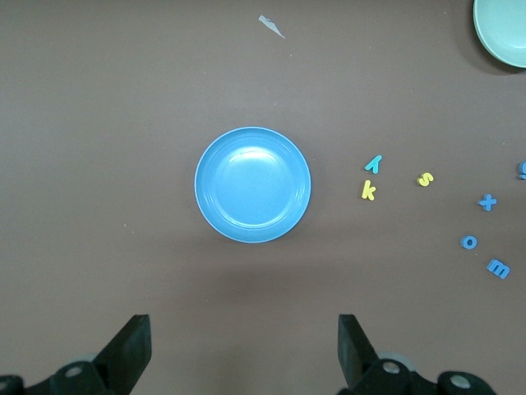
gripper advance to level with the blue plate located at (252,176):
400 mm
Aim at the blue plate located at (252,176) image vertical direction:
up
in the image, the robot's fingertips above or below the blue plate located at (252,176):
below
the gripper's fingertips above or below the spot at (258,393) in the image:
above
